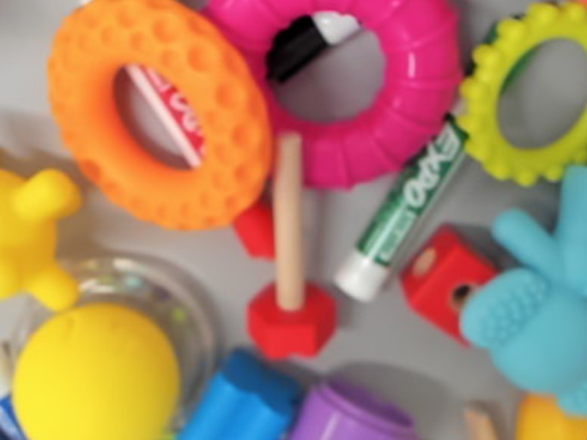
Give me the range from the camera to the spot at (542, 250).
about 29.0 cm

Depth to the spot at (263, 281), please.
about 32.5 cm

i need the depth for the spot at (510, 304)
about 28.2 cm

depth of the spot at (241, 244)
about 32.0 cm

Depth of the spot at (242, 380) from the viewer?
about 31.0 cm

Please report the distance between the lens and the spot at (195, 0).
about 29.1 cm

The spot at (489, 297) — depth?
about 28.3 cm

